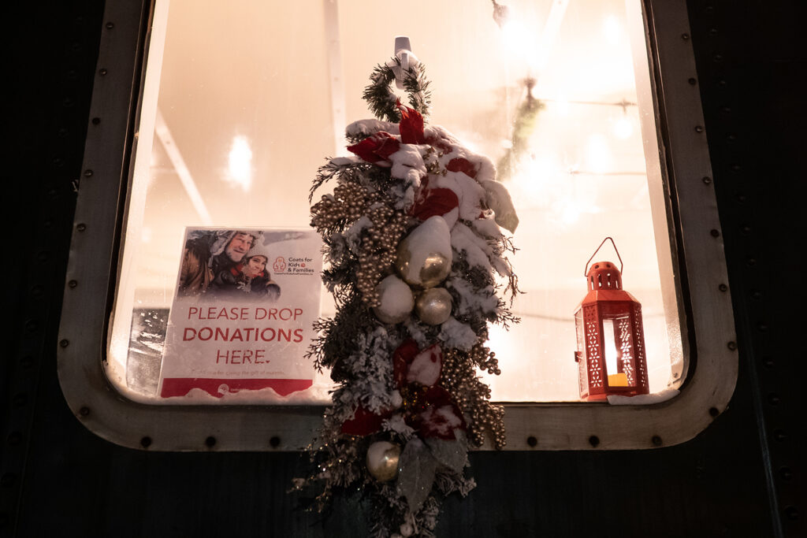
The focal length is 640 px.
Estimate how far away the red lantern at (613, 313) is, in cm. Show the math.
Opposite edges: (607, 236), (622, 396)
Physical size ≈ 29.3 cm
Size in the image = √((622 - 607)² + (396 - 236)²) = 161 px
Depth = focal length × physical size / size in the image = 640 × 29.3 / 161 = 116.5 cm
